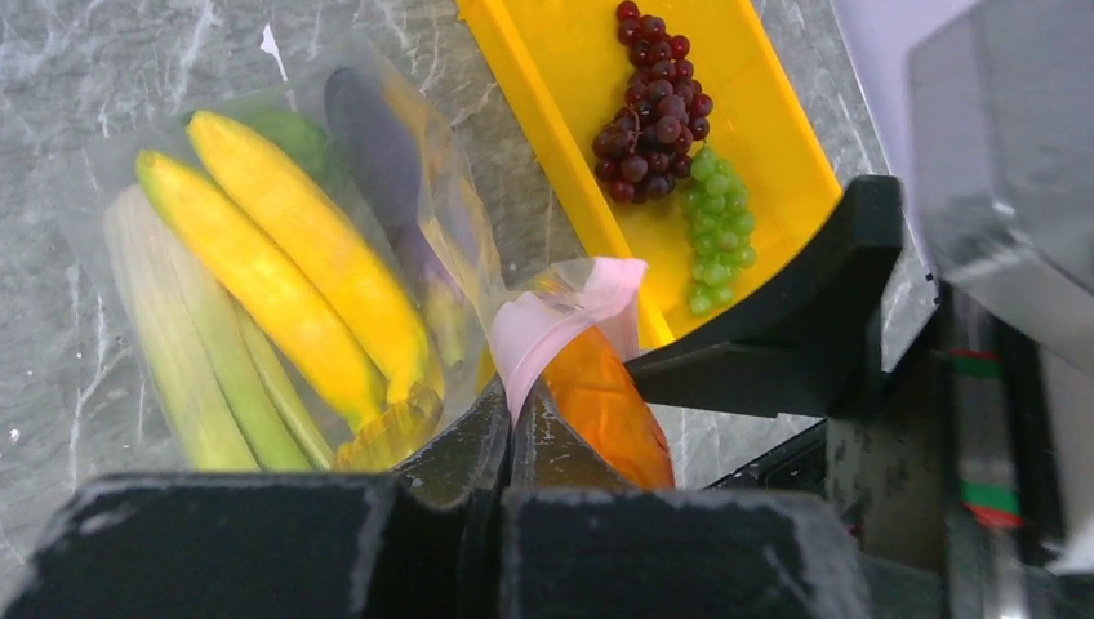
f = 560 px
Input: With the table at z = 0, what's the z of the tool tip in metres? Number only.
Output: 0.251
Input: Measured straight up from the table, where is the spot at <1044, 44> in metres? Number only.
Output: 0.362
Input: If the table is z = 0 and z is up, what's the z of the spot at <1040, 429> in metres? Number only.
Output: 0.339
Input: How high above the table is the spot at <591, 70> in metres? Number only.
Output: 0.000
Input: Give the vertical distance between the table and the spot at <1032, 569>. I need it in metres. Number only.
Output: 0.338
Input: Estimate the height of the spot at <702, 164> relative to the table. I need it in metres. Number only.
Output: 0.052
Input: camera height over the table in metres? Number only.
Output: 0.391
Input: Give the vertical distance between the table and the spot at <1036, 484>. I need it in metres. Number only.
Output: 0.339
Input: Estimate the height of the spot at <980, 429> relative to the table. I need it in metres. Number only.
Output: 0.333
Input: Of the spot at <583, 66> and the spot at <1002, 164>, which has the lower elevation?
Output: spot at <583, 66>
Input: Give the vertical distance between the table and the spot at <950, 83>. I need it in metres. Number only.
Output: 0.352
